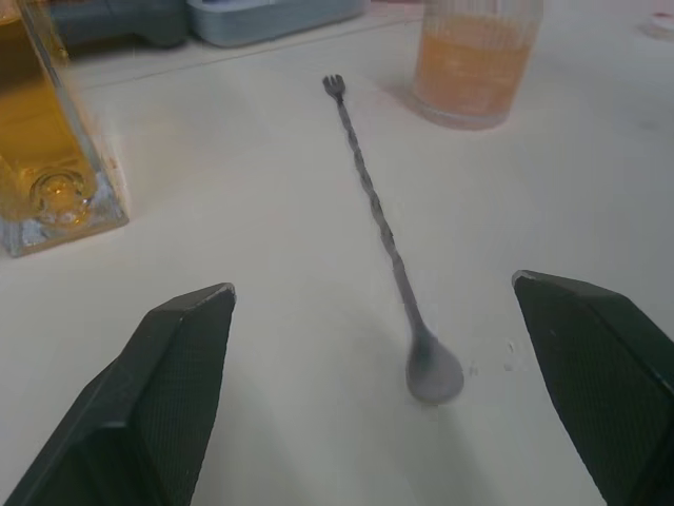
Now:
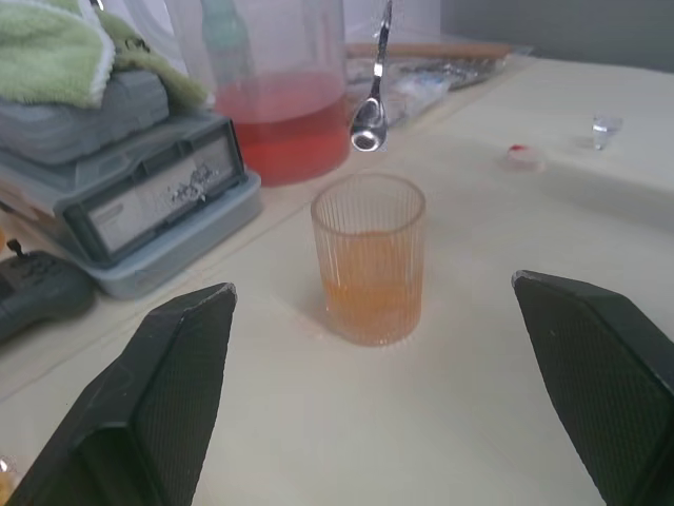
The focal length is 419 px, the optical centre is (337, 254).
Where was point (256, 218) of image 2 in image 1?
[356, 19]
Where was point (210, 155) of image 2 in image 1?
out of view
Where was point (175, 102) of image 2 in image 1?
out of view
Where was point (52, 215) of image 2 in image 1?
out of view
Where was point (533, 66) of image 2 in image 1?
out of view
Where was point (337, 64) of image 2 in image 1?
out of view
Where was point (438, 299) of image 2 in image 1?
[529, 111]
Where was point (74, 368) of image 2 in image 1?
[159, 81]
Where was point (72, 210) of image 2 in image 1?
out of view
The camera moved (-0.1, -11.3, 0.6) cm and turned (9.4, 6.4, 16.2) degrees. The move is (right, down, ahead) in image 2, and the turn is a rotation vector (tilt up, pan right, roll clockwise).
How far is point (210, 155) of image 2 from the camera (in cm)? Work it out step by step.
Same point in image 1: out of view, so can't triangulate
Depth by eye ≈ 37.5 cm
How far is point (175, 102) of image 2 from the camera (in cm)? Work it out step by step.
Same point in image 1: out of view, so can't triangulate
Depth by eye ≈ 38.9 cm
